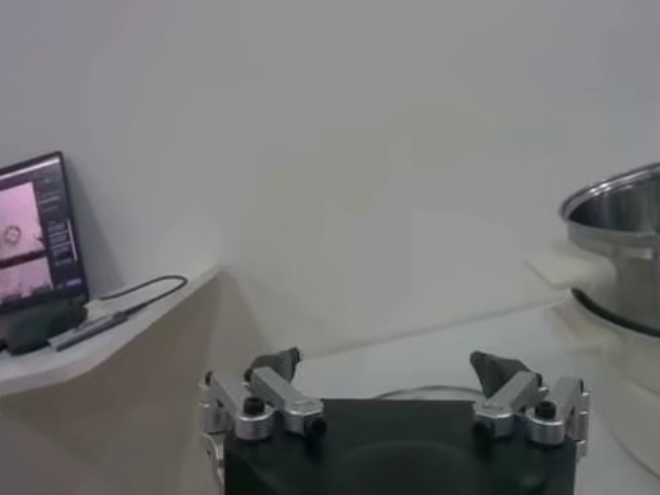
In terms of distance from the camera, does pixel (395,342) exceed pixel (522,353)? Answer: Yes.
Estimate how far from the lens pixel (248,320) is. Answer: 79.5 cm.
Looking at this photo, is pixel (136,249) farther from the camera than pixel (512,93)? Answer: Yes.
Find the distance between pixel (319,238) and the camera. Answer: 73.8 cm.
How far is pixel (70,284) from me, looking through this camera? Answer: 76.2 cm.
